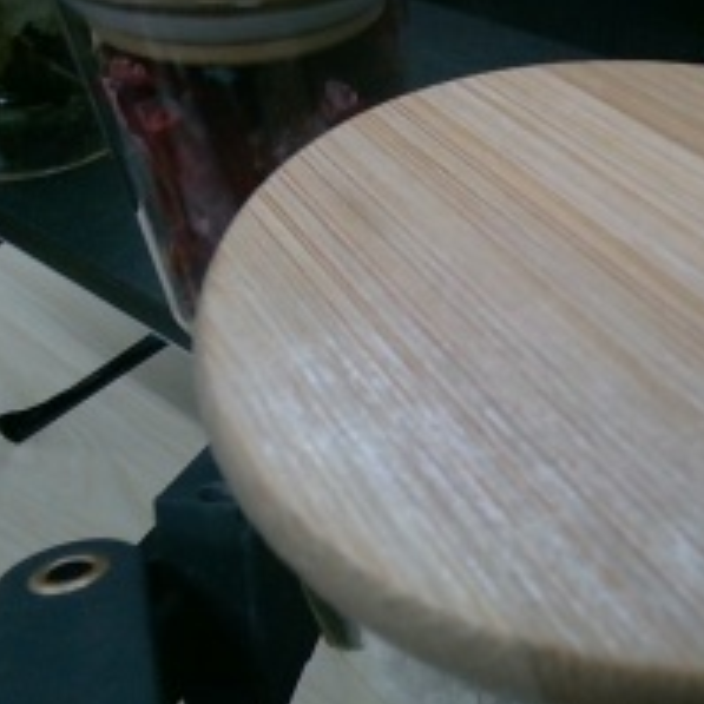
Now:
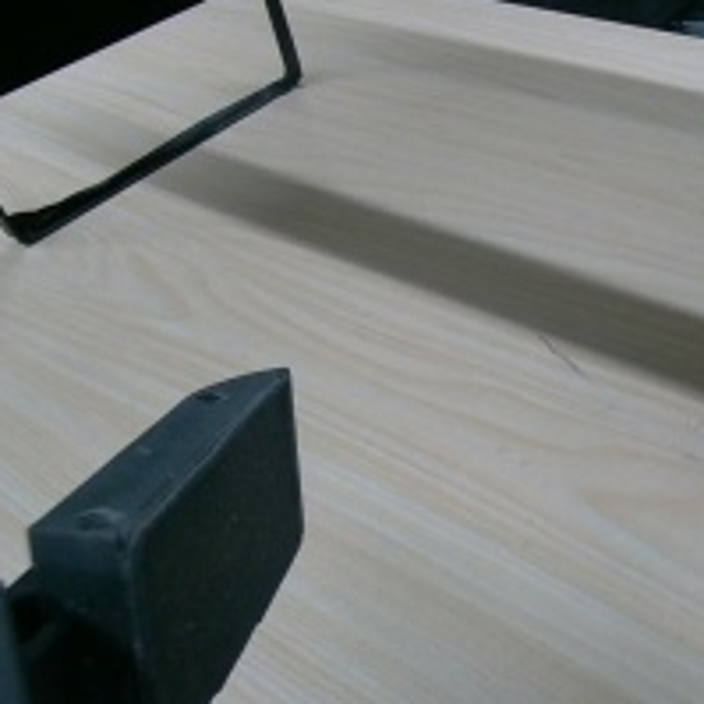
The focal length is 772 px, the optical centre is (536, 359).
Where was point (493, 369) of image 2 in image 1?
hidden
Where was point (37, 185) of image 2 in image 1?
[27, 368]
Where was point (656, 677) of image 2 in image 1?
out of view
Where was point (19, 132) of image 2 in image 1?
[10, 295]
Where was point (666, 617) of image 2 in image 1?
out of view
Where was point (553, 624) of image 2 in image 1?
out of view
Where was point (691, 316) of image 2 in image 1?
hidden
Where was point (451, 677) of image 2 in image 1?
out of view
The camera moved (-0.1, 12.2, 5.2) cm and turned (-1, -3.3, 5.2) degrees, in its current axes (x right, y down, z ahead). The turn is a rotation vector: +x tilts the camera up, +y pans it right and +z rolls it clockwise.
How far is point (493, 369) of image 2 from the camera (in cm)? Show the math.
In image 1: hidden, so can't triangulate
Depth: about 30.9 cm
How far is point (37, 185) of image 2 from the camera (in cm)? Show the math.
In image 1: (27, 368)
Lens distortion: small
With the camera's turn undone = (27, 368) rotated by (1, 3.3, -5.2) degrees = (91, 397)
Parallax in y = 397 - 185 = 212 px
Pixels from centre = 397 - 359 = 38 px
Depth = (focal length * move down - pixels from centre * move ahead) / parallax = (772 * 12.2 - 38 * 5.2) / 212 = (9418.4 - 197.6) / 212 = 9220.8 / 212 = 43.5 cm
